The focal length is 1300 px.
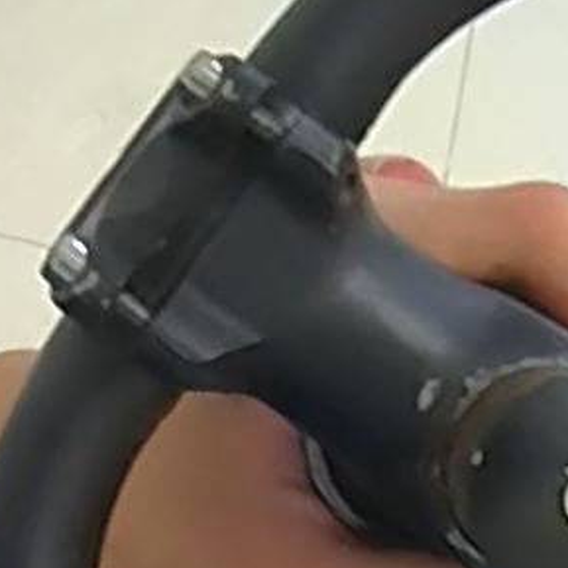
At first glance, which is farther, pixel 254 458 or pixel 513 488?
pixel 254 458

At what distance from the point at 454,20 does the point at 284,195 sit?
41 mm

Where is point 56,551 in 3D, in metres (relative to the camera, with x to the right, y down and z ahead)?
(-0.033, 0.039, 0.189)

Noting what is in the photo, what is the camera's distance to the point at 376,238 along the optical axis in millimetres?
184

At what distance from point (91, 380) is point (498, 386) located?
5.8cm

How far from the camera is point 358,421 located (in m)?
0.185

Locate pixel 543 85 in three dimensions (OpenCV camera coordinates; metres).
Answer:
(0.457, -0.352, 2.357)

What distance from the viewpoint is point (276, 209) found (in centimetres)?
18.2

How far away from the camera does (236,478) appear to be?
22.2cm

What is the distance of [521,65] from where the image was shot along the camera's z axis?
236.9 cm

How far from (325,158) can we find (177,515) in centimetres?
8.3

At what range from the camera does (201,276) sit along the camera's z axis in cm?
18.2

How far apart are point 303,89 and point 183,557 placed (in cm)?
8.9

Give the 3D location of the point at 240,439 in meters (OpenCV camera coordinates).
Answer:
(-0.007, 0.026, 0.221)

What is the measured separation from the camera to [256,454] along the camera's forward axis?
22.0 centimetres

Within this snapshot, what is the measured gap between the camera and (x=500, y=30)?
7.670 feet

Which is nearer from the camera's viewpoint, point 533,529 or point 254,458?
point 533,529

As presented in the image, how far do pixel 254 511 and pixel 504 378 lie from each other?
57 millimetres

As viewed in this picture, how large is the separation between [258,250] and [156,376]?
0.96 inches

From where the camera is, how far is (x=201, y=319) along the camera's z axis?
0.179m
